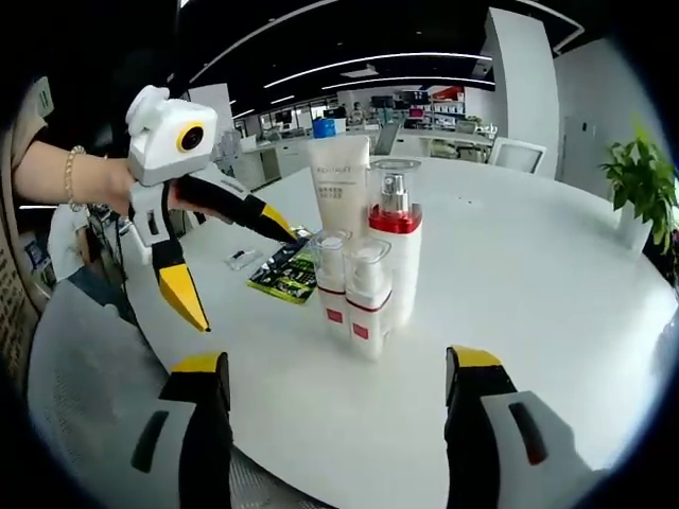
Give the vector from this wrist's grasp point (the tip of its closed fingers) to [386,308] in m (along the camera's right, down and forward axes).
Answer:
(0.026, -0.015, 0.034)

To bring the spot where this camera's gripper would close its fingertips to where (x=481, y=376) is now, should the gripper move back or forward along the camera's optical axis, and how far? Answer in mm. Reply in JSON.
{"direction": "back", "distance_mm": 62}

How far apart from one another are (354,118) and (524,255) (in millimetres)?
5572

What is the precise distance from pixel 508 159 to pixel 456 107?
4895 mm

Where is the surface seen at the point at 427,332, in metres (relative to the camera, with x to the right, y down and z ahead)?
(0.094, 0.083, 0.212)

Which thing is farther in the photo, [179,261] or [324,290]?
[324,290]

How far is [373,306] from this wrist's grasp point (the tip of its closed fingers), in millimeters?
32

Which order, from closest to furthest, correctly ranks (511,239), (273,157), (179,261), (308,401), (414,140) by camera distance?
(179,261)
(308,401)
(511,239)
(414,140)
(273,157)

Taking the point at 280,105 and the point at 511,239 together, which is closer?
the point at 511,239

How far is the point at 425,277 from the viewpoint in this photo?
28.3 cm

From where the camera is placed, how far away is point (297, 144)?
2654mm

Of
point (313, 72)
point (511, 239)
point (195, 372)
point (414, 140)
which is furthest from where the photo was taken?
point (313, 72)

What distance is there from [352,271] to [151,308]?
1.285 ft

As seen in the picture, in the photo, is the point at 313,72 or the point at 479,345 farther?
the point at 313,72

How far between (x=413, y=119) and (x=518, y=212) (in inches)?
185.11

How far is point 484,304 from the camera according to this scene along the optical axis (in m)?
0.22

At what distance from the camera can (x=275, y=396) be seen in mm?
173

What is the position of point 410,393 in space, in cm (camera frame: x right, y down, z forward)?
(6.3, 12.2, 16.0)

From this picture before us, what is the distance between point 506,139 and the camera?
2.351 feet

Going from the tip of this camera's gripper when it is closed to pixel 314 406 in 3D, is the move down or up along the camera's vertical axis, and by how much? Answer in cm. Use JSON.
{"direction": "down", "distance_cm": 7.9}

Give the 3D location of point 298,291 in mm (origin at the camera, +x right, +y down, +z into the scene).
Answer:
(-52, 50, 295)

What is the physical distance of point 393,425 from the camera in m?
0.14

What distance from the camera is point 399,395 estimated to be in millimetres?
161

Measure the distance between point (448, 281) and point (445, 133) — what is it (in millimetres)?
2867

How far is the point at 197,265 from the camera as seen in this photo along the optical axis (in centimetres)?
39.4

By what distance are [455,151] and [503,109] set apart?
245.6 cm

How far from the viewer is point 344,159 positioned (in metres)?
0.17
